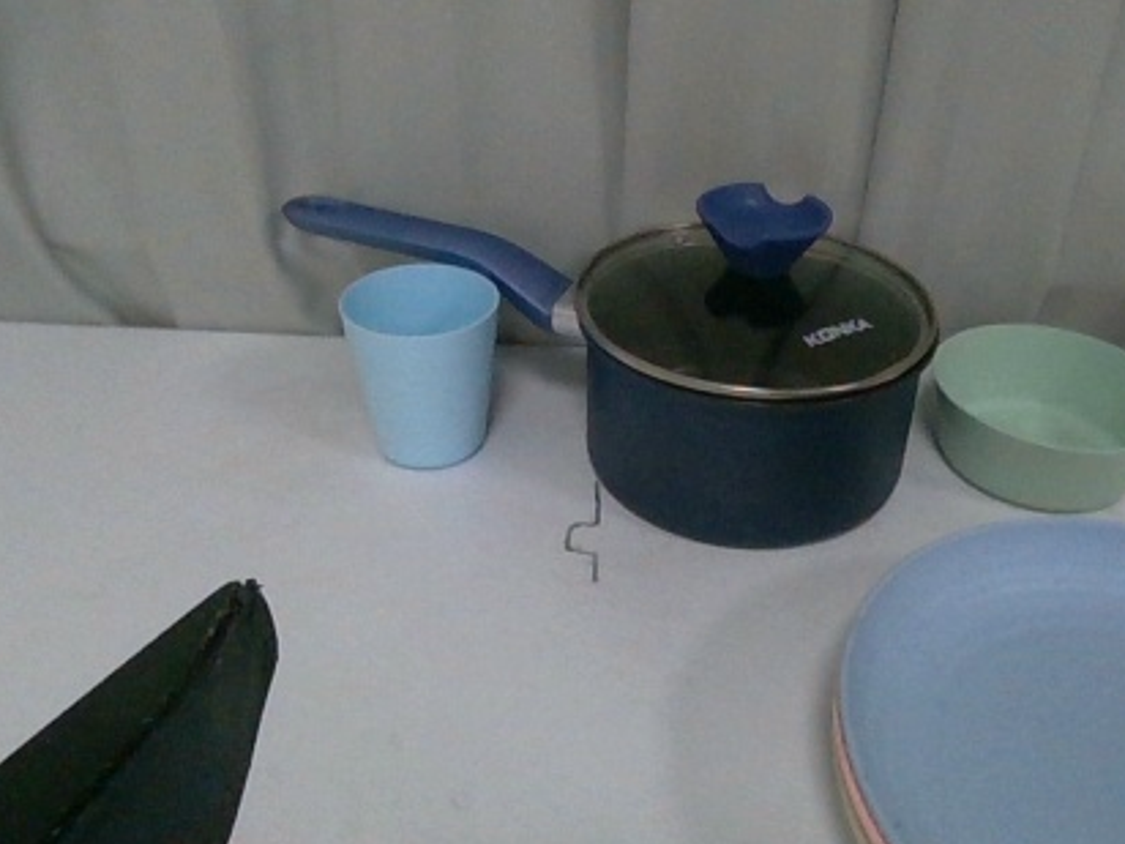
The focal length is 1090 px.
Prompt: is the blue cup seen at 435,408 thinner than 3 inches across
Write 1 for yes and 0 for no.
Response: 1

